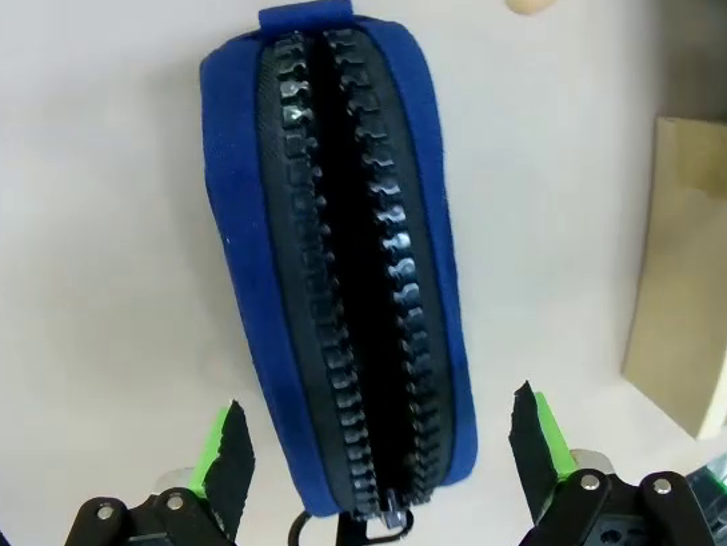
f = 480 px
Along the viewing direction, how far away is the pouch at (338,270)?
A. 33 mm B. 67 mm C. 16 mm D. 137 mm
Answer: D
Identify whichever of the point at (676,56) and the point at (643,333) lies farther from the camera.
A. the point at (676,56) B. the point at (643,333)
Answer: B
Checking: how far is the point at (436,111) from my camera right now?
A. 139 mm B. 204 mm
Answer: A
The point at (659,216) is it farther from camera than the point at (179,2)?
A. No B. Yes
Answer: B
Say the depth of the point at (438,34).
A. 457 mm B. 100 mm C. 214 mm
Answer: C
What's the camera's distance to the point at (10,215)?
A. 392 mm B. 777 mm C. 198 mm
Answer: C
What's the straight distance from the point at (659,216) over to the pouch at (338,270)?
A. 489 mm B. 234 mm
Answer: B
